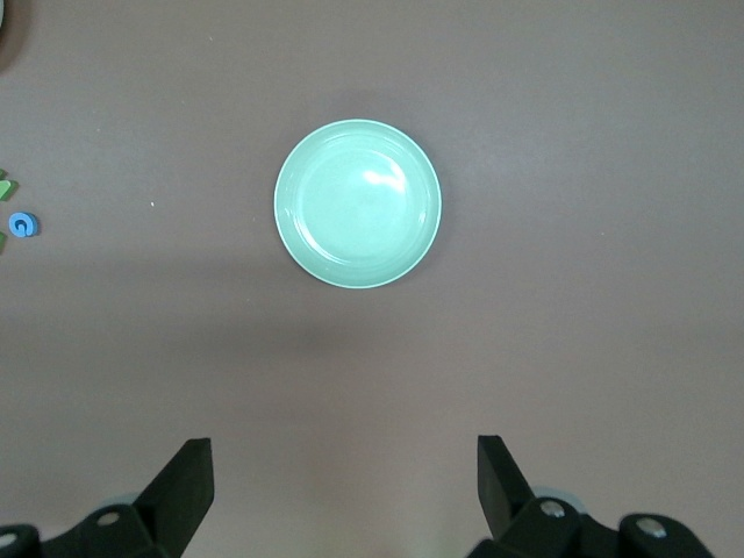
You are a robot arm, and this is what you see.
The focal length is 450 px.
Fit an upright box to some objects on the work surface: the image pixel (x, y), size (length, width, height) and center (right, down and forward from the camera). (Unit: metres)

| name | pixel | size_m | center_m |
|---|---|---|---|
| mint green plate | [358, 202] | [0.195, 0.195, 0.017] | [-0.017, -0.088, 0.548] |

